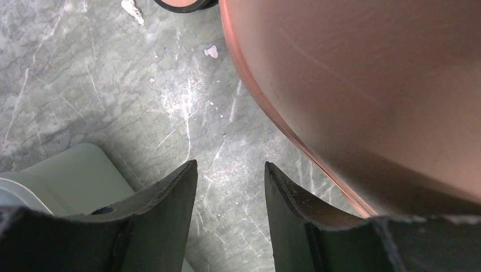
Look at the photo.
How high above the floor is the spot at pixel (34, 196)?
109 mm

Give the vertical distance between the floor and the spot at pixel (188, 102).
0 mm

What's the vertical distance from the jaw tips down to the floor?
107 mm

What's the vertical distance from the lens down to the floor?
241 mm

